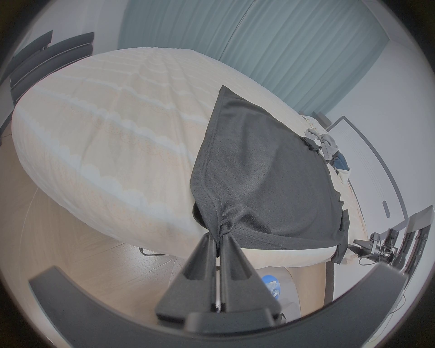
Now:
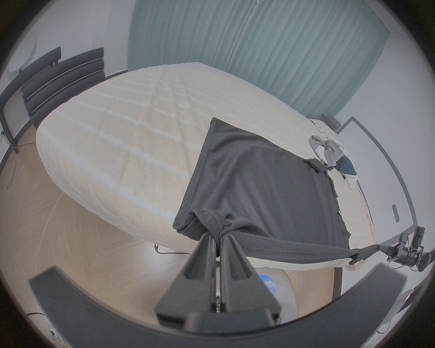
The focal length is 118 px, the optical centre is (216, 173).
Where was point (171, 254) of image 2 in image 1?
[158, 256]
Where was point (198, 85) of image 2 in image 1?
[193, 65]
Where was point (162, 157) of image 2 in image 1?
[147, 124]
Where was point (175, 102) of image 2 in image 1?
[167, 74]
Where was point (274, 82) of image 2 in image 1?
[268, 76]
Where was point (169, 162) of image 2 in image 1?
[157, 131]
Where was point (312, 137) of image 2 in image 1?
[308, 130]
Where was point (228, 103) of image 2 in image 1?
[225, 84]
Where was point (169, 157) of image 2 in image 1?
[157, 126]
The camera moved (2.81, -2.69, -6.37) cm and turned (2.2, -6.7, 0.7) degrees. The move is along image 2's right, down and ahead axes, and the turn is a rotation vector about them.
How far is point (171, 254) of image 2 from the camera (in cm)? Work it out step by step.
Match in image 1: (158, 256)
Lens distortion: too large to triangulate
Depth by eye: about 44.4 cm
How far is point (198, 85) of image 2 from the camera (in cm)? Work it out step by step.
Match in image 1: (193, 65)
Lens distortion: too large to triangulate
Depth by eye: about 48.7 cm
